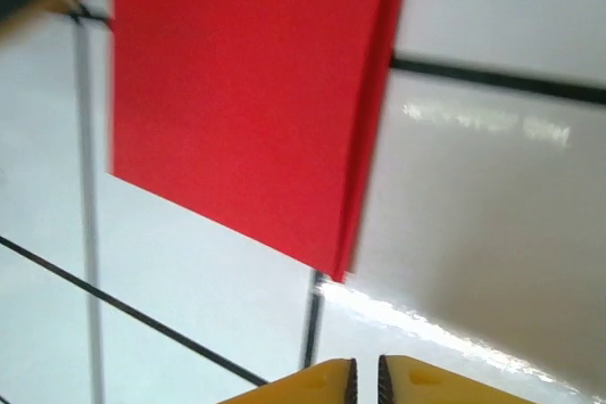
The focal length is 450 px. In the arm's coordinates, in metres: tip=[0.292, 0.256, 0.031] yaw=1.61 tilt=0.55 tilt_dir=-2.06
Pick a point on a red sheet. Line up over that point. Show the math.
Red sheet: at (254, 41)
Where the gripper would land: (409, 336)
Gap right in the image ≈ -0.041 m
Gap up in the image ≈ 0.073 m
Image right, in the arm's axes = (cos(yaw), sin(yaw)) = (cos(1.61), sin(1.61)) = (-0.039, 0.999)
Image up, in the arm's axes = (-sin(yaw), cos(yaw)) = (-0.999, -0.039)
Move = gap right * image right + gap up * image up = -0.041 * (-0.039, 0.999) + 0.073 * (-0.999, -0.039) = (-0.071, -0.044) m
New position = tip + move = (0.292, 0.256) + (-0.071, -0.044) = (0.221, 0.212) m
Length of the move = sqrt((-0.071)^2 + (-0.044)^2) = 0.084 m
Lined up to begin with (within 0.02 m)? 0.084 >= 0.02, so no
